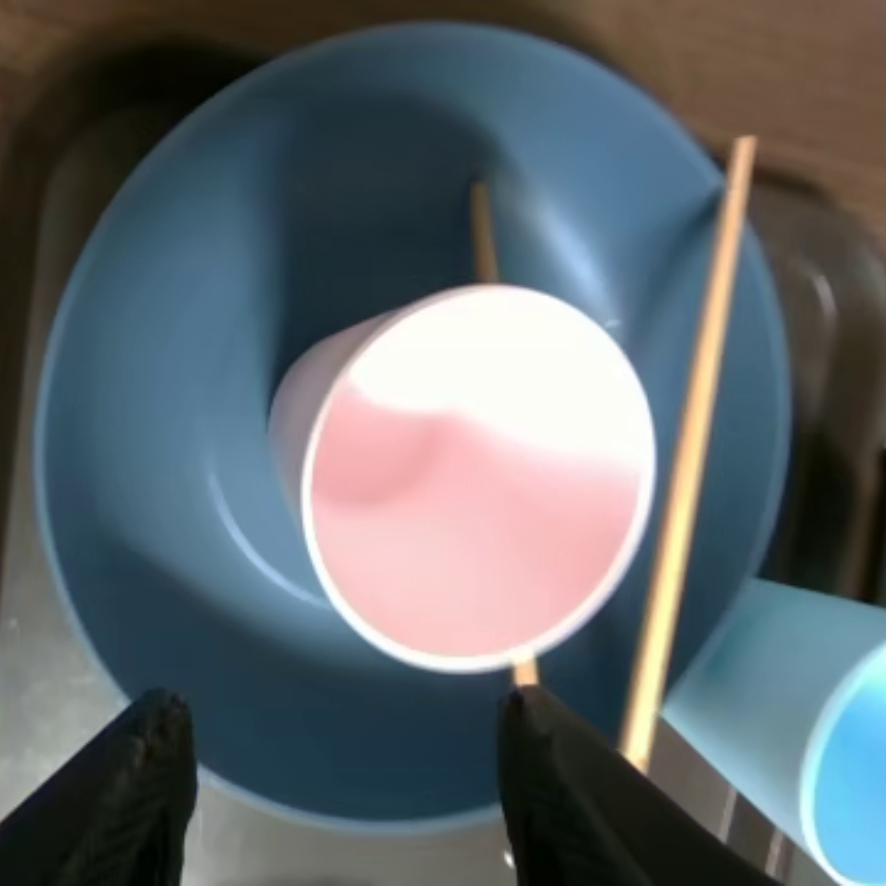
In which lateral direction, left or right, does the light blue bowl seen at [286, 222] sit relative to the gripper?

left

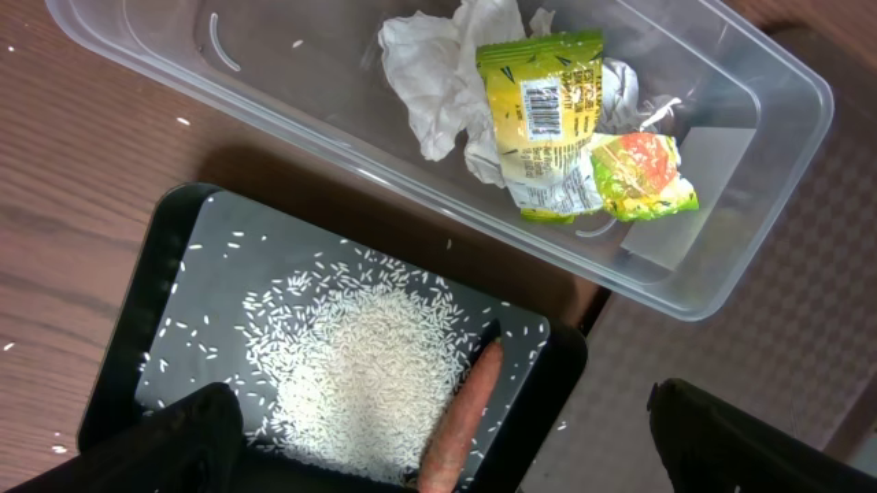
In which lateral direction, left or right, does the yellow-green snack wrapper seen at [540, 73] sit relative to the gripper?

right

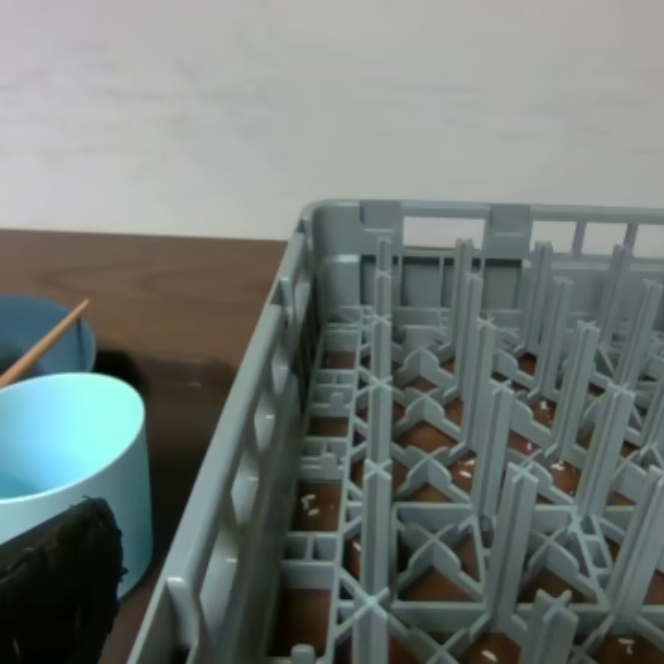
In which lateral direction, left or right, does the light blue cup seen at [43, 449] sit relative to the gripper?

left

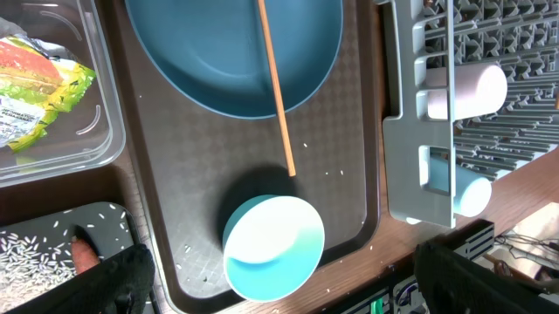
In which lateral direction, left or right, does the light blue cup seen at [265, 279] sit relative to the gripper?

left

